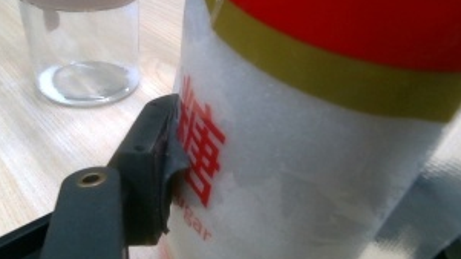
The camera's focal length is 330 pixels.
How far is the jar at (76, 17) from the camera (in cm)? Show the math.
Real size ≈ 7.5 cm
Edge pixels: (22, 17), (138, 17)
Size in the image = 138 - 22 = 116 px
Distance from the camera = focal length · real size / size in the image = 330 · 7.5 / 116 = 21.3 cm
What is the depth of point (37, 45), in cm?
21.8
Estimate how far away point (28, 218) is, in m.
0.168
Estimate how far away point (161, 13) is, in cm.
42.0
